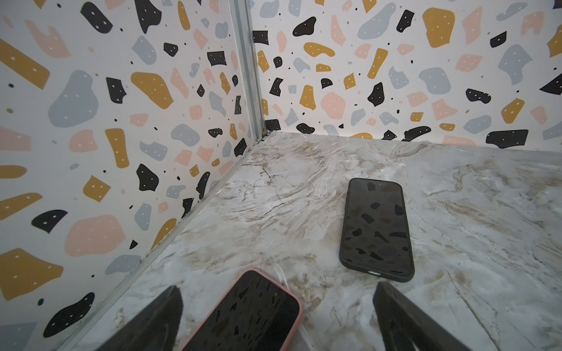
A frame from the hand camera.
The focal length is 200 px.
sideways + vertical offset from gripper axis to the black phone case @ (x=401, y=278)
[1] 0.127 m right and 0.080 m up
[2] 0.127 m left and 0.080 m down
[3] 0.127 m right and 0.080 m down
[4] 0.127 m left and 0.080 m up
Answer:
3
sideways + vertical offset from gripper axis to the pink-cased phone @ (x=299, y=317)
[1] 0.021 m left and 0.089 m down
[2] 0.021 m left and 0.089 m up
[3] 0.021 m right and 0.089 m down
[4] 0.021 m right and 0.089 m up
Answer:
3
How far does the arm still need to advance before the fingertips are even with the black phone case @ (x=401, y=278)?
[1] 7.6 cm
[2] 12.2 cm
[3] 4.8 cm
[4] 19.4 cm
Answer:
1
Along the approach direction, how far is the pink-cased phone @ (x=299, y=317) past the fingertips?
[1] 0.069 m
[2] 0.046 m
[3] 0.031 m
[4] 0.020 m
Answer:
2
